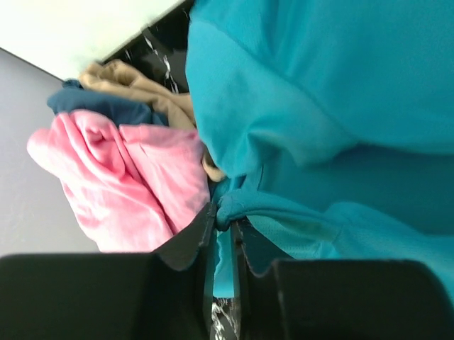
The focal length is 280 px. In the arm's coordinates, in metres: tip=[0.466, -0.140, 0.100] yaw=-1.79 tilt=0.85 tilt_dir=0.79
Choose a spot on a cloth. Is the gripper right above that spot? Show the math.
Cloth: at (133, 180)
Spot straight below the gripper: (296, 168)
Gap right in the picture ≈ -0.141 m
Gap up in the picture ≈ -0.042 m
Picture right, in the arm's axes = (cos(yaw), sin(yaw)) = (cos(-1.79), sin(-1.79)) = (-0.217, -0.976)
Picture up, in the arm's axes = (-sin(yaw), cos(yaw)) = (0.976, -0.217)
Move = gap right × picture right + gap up × picture up = -0.141 × (-0.217, -0.976) + (-0.042) × (0.976, -0.217) = (-0.010, 0.147) m
Target = tip + move = (0.466, -0.140) + (-0.010, 0.147) = (0.456, 0.007) m
Length of the move = √((-0.010)² + 0.147²) = 0.147 m
Lined up (within 0.02 m)? 0.147 ≥ 0.02, so no
